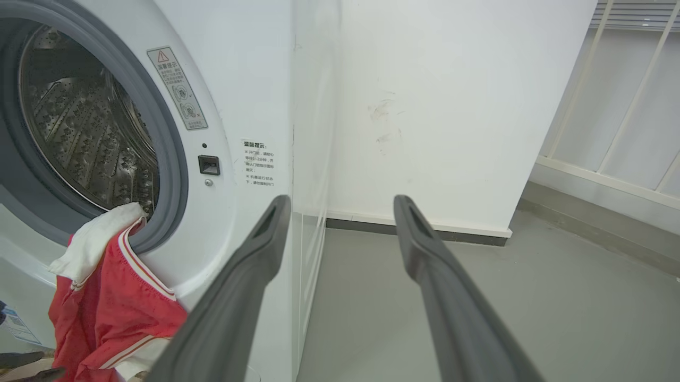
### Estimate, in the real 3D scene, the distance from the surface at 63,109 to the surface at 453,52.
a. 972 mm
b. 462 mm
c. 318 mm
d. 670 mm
a

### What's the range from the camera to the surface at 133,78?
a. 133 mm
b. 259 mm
b

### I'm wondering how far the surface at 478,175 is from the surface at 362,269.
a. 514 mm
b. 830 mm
a

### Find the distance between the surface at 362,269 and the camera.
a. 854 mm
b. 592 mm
a

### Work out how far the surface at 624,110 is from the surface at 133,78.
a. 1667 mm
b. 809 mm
a

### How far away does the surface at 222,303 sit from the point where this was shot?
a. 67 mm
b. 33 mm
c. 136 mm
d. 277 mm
a

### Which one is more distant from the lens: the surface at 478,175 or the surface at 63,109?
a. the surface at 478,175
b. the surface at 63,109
a

